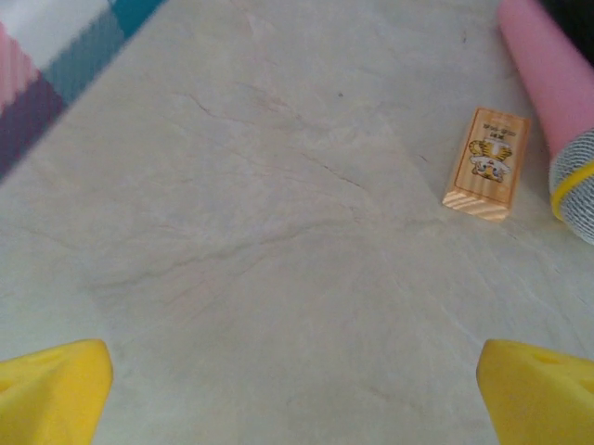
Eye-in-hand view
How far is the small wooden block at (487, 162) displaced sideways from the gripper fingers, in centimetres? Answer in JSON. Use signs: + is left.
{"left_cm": -9.5}
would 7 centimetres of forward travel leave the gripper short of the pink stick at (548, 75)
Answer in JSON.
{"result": true}
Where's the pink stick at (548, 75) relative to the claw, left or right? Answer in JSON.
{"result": "right"}
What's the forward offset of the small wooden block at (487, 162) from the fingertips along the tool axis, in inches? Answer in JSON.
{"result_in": 4.1}
